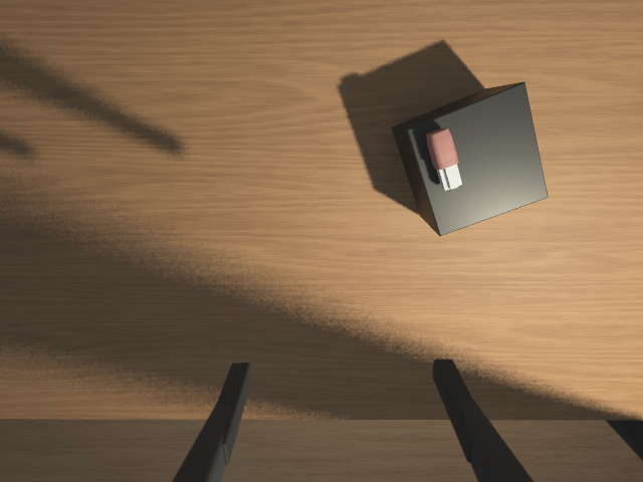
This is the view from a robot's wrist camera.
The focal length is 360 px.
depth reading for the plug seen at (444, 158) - 23 cm
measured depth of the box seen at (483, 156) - 24 cm
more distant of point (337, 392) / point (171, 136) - point (337, 392)
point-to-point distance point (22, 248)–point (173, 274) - 14 cm
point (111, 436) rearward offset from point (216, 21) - 103 cm
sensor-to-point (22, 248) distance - 33 cm
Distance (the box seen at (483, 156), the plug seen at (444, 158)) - 3 cm
